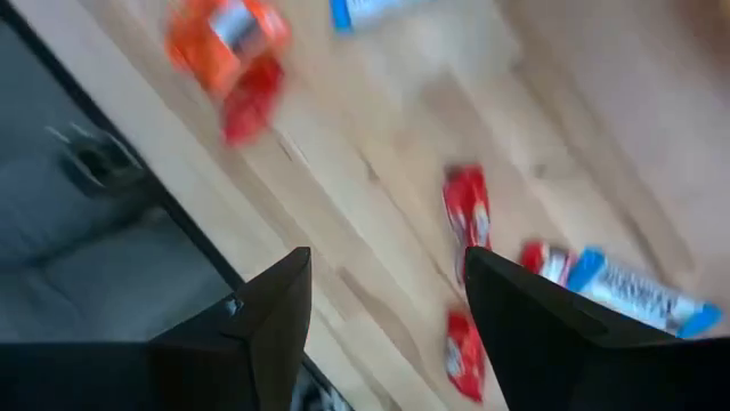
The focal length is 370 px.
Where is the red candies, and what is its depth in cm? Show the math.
Location: (468, 214)
Opposite edges: (452, 227), (490, 221)
Apparent size = sqrt((490 - 452)**2 + (227 - 221)**2) = 38 px
Physical size ~ 2.8 cm
Depth = focal length * physical size / apparent size = 370 * 2.8 / 38 = 27.3 cm
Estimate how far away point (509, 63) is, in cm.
23.4
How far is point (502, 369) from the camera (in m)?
0.09
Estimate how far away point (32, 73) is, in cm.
34.9
